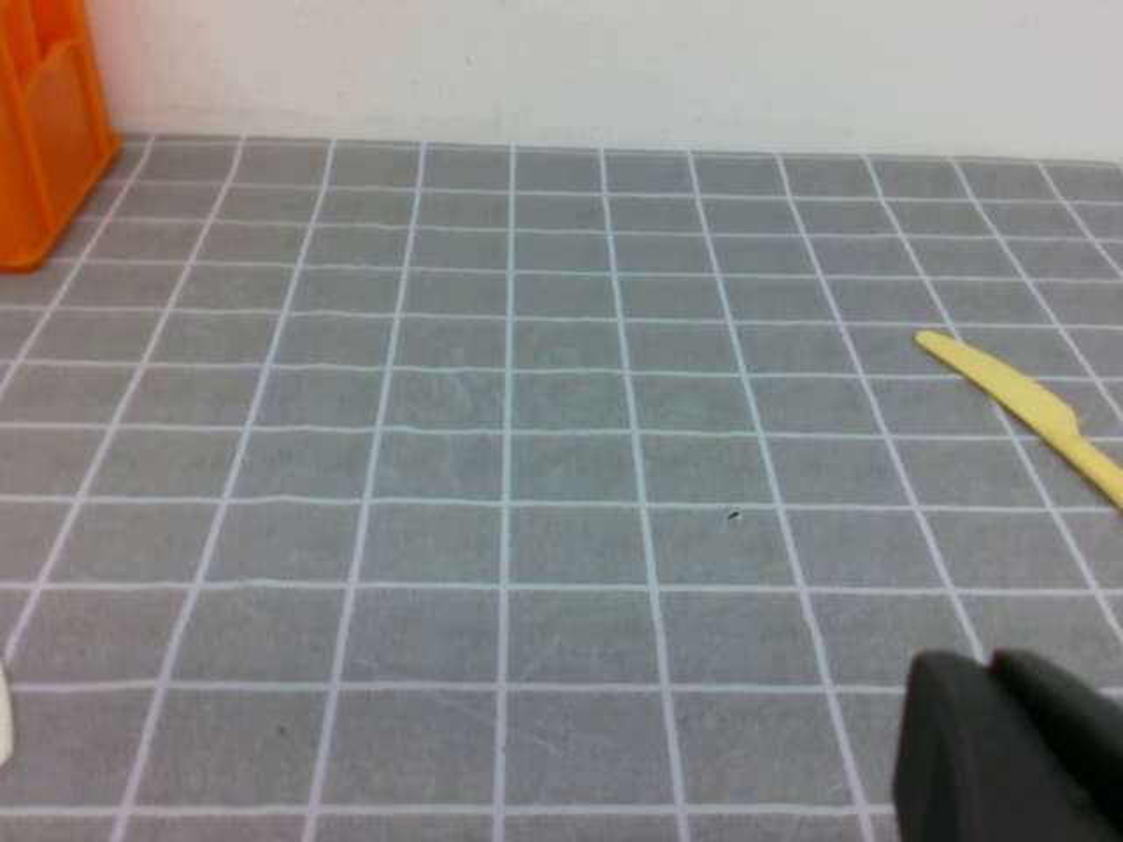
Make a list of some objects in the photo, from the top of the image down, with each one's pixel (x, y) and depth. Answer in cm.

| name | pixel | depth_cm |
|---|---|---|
| orange plastic bin | [57, 135] | 47.9 |
| yellow plastic knife | [1043, 411] | 41.6 |

